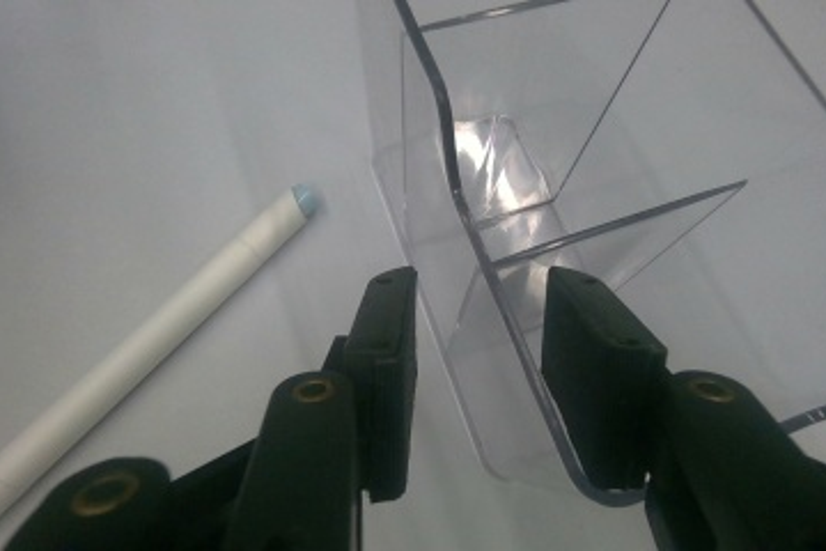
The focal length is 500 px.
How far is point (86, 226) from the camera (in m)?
0.17
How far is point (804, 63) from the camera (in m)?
0.23
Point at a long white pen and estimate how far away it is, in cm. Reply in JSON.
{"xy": [125, 379], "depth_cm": 14.9}
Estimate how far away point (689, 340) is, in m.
0.17
